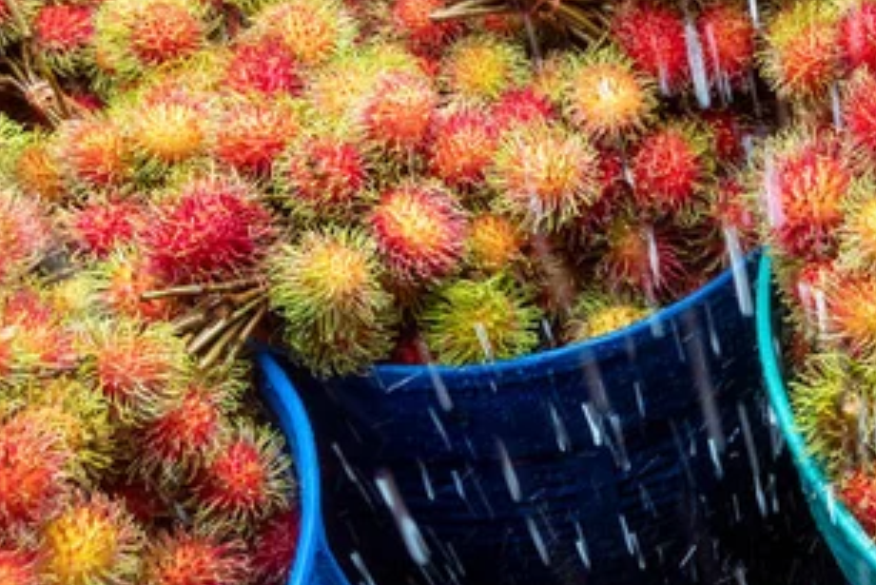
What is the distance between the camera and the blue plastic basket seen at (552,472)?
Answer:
103.7 cm.
